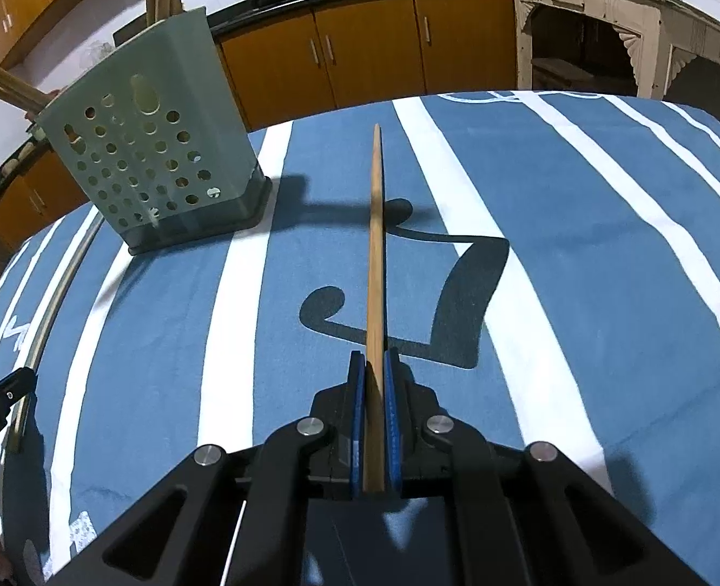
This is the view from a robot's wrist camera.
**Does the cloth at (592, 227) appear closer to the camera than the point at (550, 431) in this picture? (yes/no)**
No

